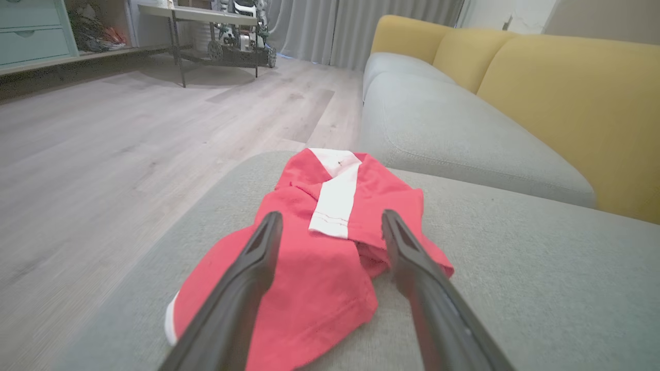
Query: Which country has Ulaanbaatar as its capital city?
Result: Ulaanbaatar is the capital city of Mongolia.
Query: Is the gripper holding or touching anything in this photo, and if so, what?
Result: The gripper does not appear to be holding anything, as its fingers are open.
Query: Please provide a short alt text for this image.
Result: Open gripper above a red and white garment on a sofa
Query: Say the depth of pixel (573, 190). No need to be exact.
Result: 57 centimetres
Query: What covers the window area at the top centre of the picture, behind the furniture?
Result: Grey curtains
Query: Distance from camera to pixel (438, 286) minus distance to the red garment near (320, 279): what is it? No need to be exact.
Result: -11 centimetres
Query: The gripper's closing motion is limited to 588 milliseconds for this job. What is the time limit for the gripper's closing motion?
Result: 588 milliseconds
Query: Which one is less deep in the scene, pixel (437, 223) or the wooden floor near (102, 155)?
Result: pixel (437, 223)
